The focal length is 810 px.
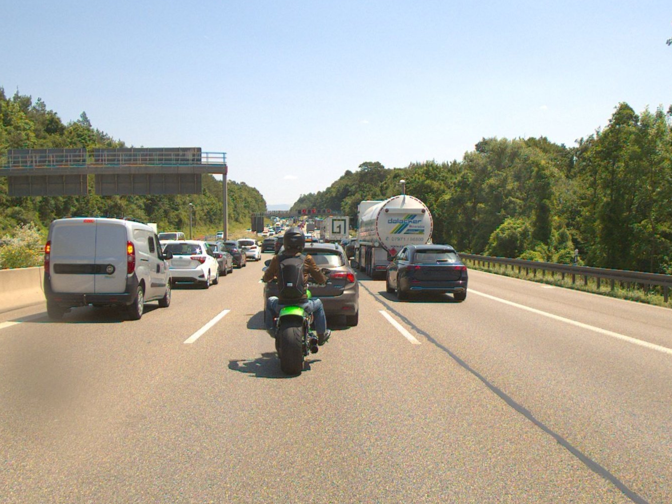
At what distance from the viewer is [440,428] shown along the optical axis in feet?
22.3

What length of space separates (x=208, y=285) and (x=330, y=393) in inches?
710

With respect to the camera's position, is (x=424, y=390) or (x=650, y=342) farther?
(x=650, y=342)

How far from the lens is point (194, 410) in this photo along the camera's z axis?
24.0 feet

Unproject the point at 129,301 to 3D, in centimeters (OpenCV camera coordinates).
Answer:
(-388, 89, 1520)

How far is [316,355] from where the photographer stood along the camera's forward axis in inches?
375

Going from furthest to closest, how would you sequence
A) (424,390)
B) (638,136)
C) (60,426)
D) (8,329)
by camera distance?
(638,136)
(8,329)
(424,390)
(60,426)

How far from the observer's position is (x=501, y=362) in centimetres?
1048

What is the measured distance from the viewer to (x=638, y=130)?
44.7m

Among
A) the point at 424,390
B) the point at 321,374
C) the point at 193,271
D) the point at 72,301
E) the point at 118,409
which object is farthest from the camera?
the point at 193,271

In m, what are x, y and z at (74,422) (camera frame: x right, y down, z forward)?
(-2.20, 1.37, 6.80)

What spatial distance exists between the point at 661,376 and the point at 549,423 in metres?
3.21

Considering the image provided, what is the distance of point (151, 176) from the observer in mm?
72448

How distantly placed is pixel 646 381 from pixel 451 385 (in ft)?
7.34

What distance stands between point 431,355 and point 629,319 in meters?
7.43

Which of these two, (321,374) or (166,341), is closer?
(321,374)

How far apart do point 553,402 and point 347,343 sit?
486 cm

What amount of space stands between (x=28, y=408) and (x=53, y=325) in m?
7.58

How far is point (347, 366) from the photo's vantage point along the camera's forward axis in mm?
9959

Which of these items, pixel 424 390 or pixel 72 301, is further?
pixel 72 301

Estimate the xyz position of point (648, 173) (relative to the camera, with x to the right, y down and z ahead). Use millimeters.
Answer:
(17976, -4324, 46367)

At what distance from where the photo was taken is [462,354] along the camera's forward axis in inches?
442

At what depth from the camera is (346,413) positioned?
7160 millimetres
